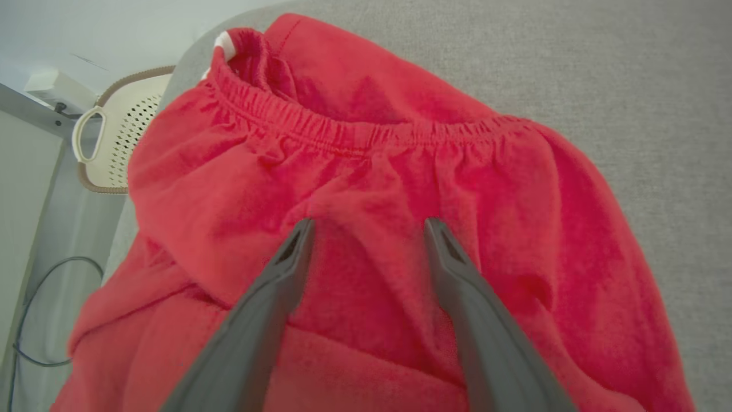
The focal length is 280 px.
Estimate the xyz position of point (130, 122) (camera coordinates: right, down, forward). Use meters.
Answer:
(-0.439, -0.141, 0.511)

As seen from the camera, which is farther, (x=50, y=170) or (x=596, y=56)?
(x=50, y=170)

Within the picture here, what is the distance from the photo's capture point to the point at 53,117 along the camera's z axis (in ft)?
1.66

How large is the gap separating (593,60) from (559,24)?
30mm

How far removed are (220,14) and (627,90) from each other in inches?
16.33

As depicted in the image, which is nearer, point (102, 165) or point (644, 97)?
point (644, 97)

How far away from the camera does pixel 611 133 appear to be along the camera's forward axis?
0.12m

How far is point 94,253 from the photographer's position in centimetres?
53.0

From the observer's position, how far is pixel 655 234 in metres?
0.10

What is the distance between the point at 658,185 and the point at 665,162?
11 mm

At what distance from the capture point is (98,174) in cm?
47.9

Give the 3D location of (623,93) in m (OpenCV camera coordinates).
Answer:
(0.119, -0.047, 0.121)

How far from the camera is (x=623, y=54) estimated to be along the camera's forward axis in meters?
0.13

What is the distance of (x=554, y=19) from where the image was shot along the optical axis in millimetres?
145

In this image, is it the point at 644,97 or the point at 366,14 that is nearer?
the point at 644,97

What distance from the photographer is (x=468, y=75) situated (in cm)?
14.3
